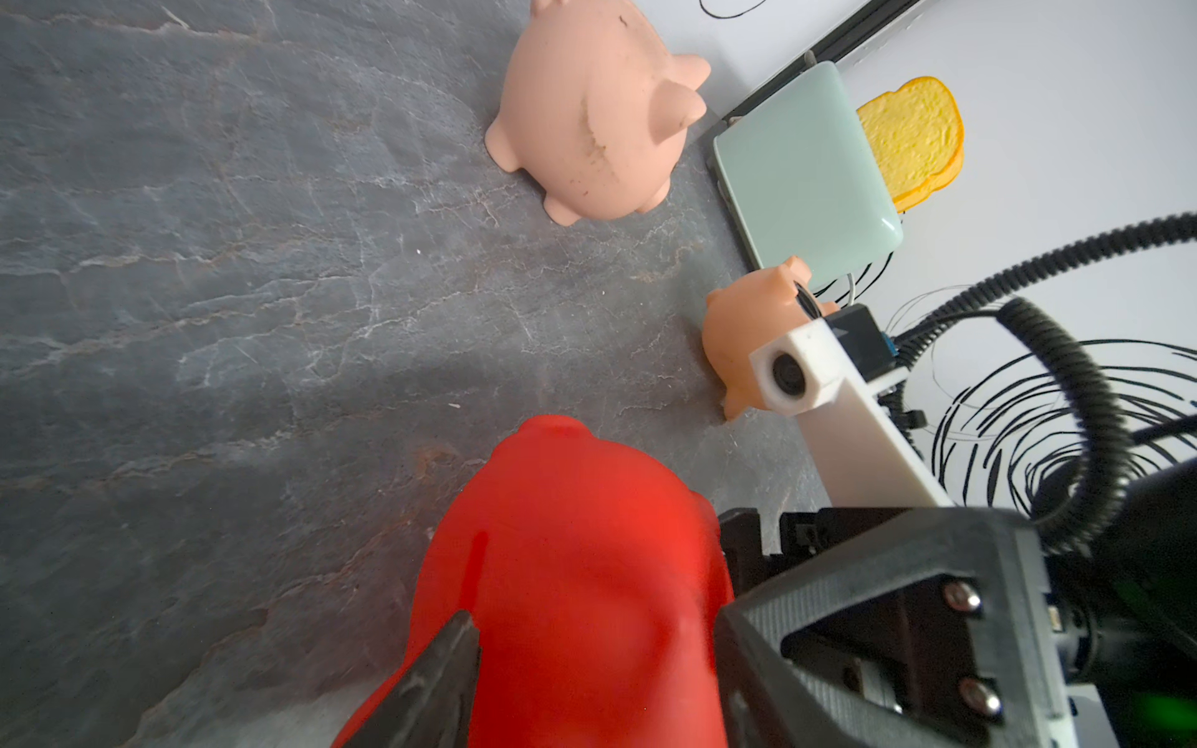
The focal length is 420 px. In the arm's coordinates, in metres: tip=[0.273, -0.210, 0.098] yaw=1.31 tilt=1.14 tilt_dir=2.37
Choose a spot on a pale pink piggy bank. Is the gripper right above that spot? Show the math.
Pale pink piggy bank: pixel (600, 105)
Where the gripper would land: (595, 615)
Offset right in the image ≈ 0.026 m
Offset up in the image ≈ 0.218 m
Image right, in the arm's axes = (cos(yaw), sin(yaw)) = (cos(1.31), sin(1.31)) = (0.258, 0.966)
Image up, in the arm's axes = (-sin(yaw), cos(yaw)) = (-0.966, 0.258)
Move = offset right · image right + offset up · image up = 0.026 · (0.258, 0.966) + 0.218 · (-0.966, 0.258) = (-0.204, 0.081) m
New position = tip + move = (0.273, -0.210) + (-0.204, 0.081) = (0.069, -0.129) m
Distance to move = √((-0.204)² + 0.081²) = 0.219 m
Lined up (within 0.02 m)? 0.219 ≥ 0.02, so no
